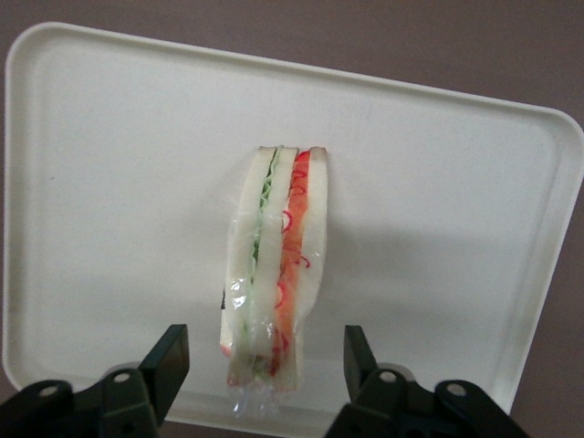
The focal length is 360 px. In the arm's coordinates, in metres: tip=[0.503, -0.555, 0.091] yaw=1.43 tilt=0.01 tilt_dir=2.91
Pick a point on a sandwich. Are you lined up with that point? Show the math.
Sandwich: at (275, 274)
Spot straight below the gripper: (269, 330)
Gap right in the picture ≈ 0.003 m
Gap up in the picture ≈ 0.026 m
Picture right, in the arm's axes = (cos(yaw), sin(yaw)) = (cos(1.43), sin(1.43)) = (0.140, 0.990)
Picture up, in the arm's axes = (-sin(yaw), cos(yaw)) = (-0.990, 0.140)
Move = gap right * picture right + gap up * picture up = 0.003 * (0.140, 0.990) + 0.026 * (-0.990, 0.140) = (-0.025, 0.007) m
New position = tip + move = (0.503, -0.555) + (-0.025, 0.007) = (0.478, -0.548) m
Distance to move = sqrt((-0.025)^2 + 0.007^2) = 0.026 m
Lined up (within 0.02 m)? 0.026 >= 0.02, so no
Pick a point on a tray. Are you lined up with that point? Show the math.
Tray: at (109, 182)
Spot straight below the gripper: (269, 330)
Gap right in the picture ≈ -0.113 m
Gap up in the picture ≈ 0.068 m
Picture right, in the arm's axes = (cos(yaw), sin(yaw)) = (cos(1.43), sin(1.43)) = (0.140, 0.990)
Picture up, in the arm's axes = (-sin(yaw), cos(yaw)) = (-0.990, 0.140)
Move = gap right * picture right + gap up * picture up = -0.113 * (0.140, 0.990) + 0.068 * (-0.990, 0.140) = (-0.083, -0.102) m
New position = tip + move = (0.503, -0.555) + (-0.083, -0.102) = (0.420, -0.657) m
Distance to move = sqrt((-0.083)^2 + (-0.102)^2) = 0.132 m
Lined up (within 0.02 m)? 0.132 >= 0.02, so no
